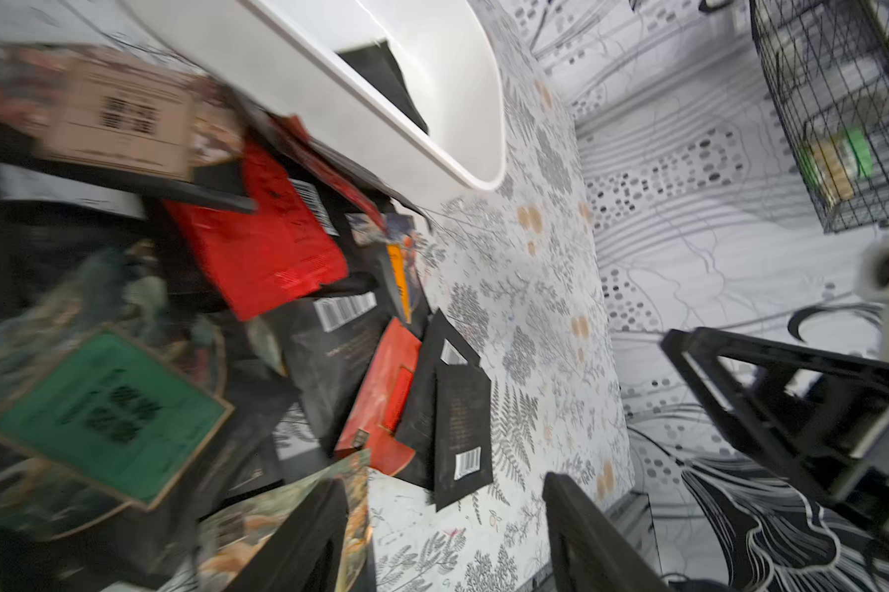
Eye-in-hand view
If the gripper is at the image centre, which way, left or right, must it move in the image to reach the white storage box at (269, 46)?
left
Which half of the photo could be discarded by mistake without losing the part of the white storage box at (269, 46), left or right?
right
